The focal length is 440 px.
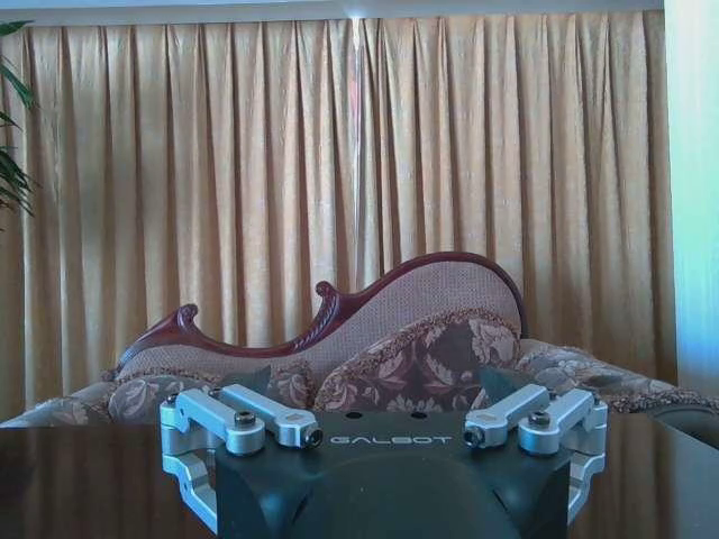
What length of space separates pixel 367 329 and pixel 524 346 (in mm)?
578

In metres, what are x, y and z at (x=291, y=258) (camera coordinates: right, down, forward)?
(-0.335, -0.074, 2.335)

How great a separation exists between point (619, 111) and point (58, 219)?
307.6cm

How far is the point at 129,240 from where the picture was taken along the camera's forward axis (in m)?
2.346

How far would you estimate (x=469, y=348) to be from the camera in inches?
58.69

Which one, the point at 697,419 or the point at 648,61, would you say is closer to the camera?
the point at 697,419

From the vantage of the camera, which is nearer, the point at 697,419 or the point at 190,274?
the point at 697,419

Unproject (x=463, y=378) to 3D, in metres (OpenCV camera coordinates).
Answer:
(0.363, 0.356, 1.470)

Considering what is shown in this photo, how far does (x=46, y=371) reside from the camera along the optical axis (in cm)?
232.1

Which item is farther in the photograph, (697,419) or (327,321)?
(327,321)

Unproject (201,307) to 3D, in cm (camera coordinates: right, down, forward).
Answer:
(-81.1, 18.2, 232.8)

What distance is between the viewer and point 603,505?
1.246ft

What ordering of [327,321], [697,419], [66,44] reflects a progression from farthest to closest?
[66,44] → [327,321] → [697,419]

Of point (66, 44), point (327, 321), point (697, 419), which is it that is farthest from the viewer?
point (66, 44)

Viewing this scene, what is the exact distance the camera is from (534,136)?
2363 millimetres

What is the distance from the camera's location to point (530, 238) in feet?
7.756

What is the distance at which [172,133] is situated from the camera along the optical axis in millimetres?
2337

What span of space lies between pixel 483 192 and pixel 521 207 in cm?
21.9

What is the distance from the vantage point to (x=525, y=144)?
7.762ft

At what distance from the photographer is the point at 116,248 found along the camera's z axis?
2346 mm

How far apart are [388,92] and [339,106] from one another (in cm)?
27.5

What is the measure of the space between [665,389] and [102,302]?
2470mm

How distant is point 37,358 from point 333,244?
5.513 feet
